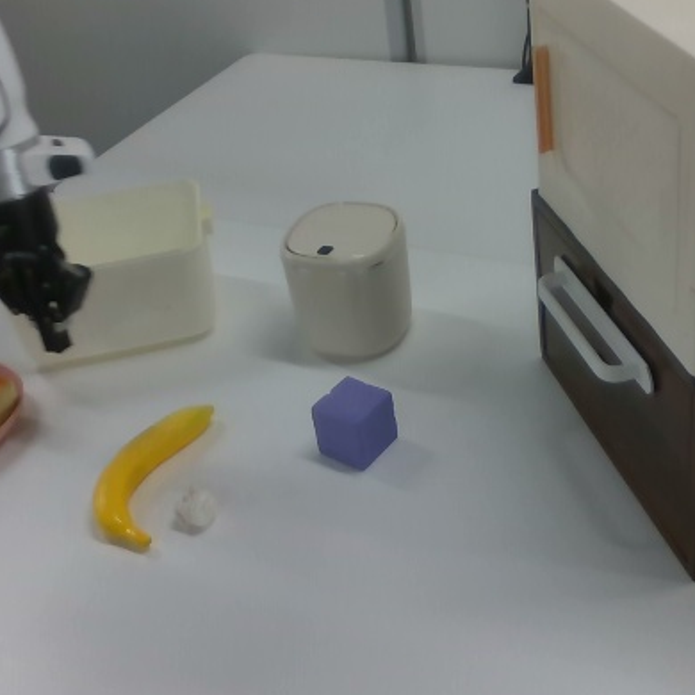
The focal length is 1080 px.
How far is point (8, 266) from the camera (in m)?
1.083
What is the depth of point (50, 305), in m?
1.098
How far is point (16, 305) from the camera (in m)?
1.119
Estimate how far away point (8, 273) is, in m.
1.088
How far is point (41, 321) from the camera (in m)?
1.122
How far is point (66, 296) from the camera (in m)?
1.079
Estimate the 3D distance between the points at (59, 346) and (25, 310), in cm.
5.0
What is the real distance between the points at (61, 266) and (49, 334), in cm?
9.6
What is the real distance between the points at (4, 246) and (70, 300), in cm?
8.2
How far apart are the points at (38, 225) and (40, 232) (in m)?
0.007
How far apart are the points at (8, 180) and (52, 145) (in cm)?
5.7
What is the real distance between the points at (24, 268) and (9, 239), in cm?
5.1
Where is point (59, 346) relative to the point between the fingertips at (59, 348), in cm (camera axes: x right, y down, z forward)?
0.5, -0.3, -1.6
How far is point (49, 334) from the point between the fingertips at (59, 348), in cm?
1.9
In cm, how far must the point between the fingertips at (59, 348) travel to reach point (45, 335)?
2.2
